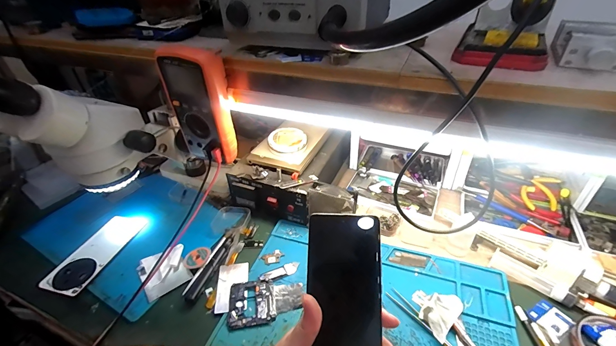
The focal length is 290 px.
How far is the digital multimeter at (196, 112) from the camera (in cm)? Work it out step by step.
Edge pixels: (183, 45), (203, 157)
Real span ≈ 17.1 cm
Span in pixels = √((203 − 183)² + (157 − 45)²) = 114 px
Depth = focal length × real span ÷ span in pixels = 290 × 17.1 ÷ 114 = 43.5 cm
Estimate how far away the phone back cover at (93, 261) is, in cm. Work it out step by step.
Edge pixels: (53, 292), (139, 216)
Real span ≈ 20.0 cm
Span in pixels = √((139 − 53)² + (292 − 216)²) = 115 px
Depth = focal length × real span ÷ span in pixels = 290 × 20.0 ÷ 115 = 50.4 cm
